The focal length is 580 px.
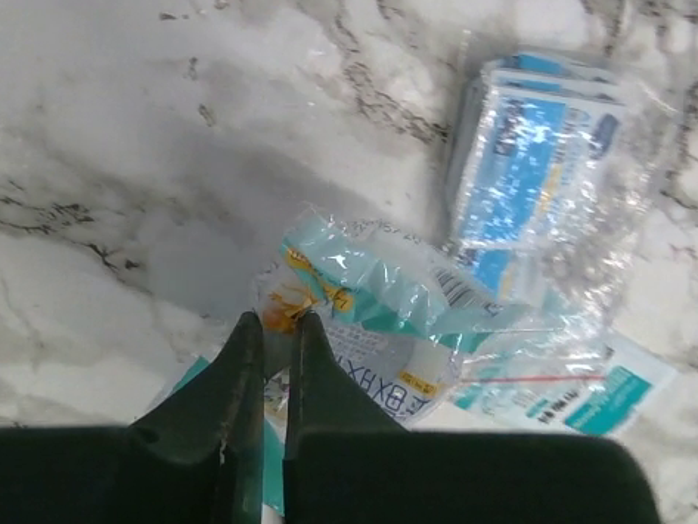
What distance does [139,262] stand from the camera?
0.163 m

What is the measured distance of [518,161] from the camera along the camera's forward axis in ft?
0.577

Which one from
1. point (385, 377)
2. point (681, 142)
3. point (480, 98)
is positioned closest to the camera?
point (385, 377)

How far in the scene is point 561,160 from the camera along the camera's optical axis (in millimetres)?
181

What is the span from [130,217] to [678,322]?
0.237 metres

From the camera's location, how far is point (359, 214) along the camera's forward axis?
182 millimetres

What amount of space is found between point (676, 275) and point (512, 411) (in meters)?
0.089

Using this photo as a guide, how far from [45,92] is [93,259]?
0.153ft

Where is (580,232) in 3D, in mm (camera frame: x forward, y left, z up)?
(219, -85, 11)

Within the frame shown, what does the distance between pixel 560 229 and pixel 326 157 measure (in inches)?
3.23

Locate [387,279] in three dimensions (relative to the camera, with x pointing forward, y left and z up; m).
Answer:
(0.135, -0.009, -0.004)

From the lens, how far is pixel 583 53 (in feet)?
0.595

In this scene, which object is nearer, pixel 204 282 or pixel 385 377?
pixel 385 377

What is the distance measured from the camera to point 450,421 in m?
0.241

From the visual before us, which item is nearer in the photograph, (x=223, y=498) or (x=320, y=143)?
(x=223, y=498)

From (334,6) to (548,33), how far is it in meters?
0.069

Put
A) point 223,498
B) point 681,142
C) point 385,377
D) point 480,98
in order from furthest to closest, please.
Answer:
1. point 681,142
2. point 480,98
3. point 385,377
4. point 223,498

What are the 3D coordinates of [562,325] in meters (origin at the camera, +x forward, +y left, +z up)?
(0.233, -0.084, -0.025)

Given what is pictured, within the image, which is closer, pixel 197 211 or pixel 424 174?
pixel 197 211

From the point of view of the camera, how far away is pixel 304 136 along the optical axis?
0.164m

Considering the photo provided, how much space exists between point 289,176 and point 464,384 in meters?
0.115

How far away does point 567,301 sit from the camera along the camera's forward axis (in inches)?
9.05

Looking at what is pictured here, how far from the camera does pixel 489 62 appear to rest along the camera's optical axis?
0.539 ft
